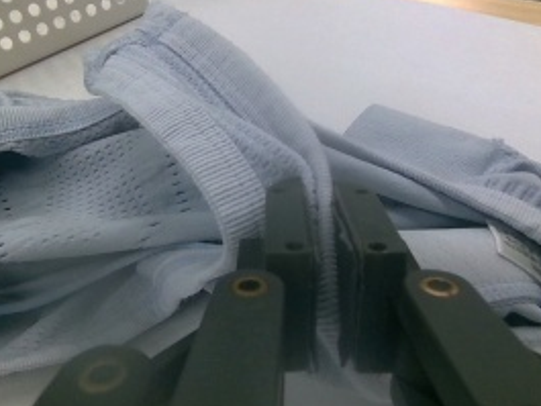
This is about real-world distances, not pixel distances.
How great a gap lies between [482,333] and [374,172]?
90mm

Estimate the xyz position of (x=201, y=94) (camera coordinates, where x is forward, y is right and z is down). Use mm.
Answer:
(135, -21, -33)

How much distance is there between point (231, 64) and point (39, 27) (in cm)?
29.1

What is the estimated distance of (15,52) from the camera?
1.128 feet

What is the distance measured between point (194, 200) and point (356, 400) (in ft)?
0.28

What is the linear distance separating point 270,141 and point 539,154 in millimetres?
174

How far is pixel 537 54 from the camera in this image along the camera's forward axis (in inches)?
11.67

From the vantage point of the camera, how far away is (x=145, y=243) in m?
0.15

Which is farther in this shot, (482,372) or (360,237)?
(360,237)

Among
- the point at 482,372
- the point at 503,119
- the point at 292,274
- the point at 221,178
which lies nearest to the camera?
the point at 482,372

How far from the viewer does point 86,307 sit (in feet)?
0.57

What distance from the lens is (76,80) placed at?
334 millimetres

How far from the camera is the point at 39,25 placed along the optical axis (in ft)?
1.15

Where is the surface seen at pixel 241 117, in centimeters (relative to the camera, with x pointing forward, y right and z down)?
(13.1, -0.8, -2.5)

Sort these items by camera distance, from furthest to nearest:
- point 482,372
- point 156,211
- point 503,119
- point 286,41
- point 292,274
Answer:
point 286,41 > point 503,119 > point 156,211 > point 292,274 > point 482,372

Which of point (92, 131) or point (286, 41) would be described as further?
point (286, 41)

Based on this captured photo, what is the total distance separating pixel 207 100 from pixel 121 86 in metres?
0.03

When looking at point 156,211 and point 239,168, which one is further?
point 156,211

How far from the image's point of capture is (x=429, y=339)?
2.44 inches

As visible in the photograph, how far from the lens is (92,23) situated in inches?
14.99

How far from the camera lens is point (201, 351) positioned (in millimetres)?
58

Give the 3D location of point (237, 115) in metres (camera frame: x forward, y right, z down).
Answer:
(0.132, -0.010, -0.026)

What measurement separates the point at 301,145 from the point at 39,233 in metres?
0.09
